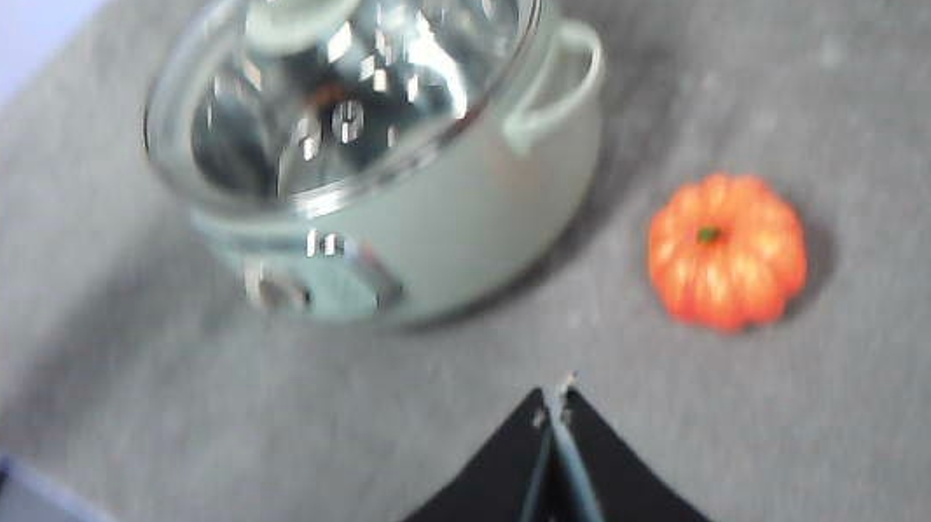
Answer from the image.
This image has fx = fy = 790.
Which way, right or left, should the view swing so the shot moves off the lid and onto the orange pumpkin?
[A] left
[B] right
B
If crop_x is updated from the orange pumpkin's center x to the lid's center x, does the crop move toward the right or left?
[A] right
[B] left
B
